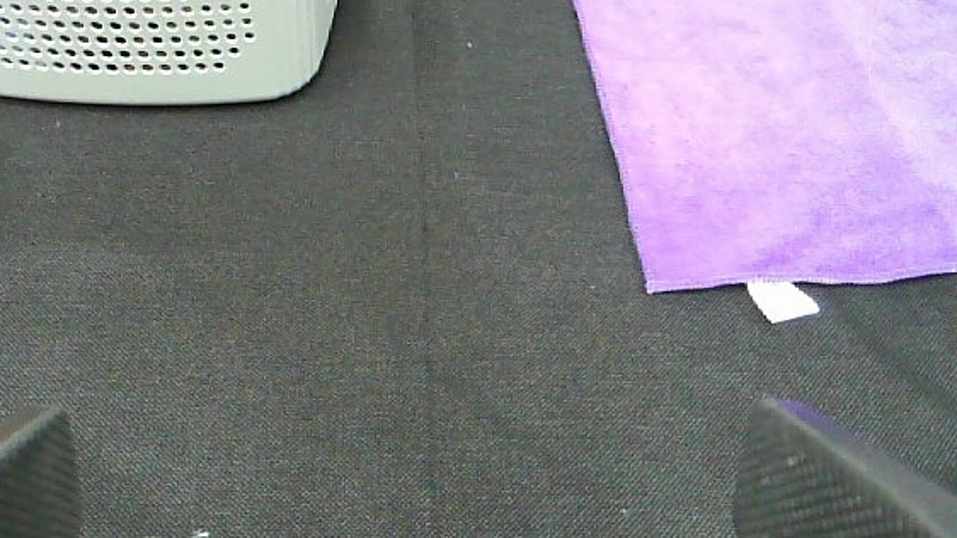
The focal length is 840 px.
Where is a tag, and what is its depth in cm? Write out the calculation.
Pixel: (780, 298)
Edges: (755, 302), (814, 302)
Size in the image = 814 - 755 = 59 px
Real size ≈ 2.8 cm
Depth = focal length × real size / size in the image = 840 × 2.8 / 59 = 39.9 cm
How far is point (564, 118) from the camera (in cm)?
48.1
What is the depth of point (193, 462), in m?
0.35
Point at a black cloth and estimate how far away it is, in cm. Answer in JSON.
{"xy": [341, 324], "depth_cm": 39.2}
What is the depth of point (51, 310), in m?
0.40
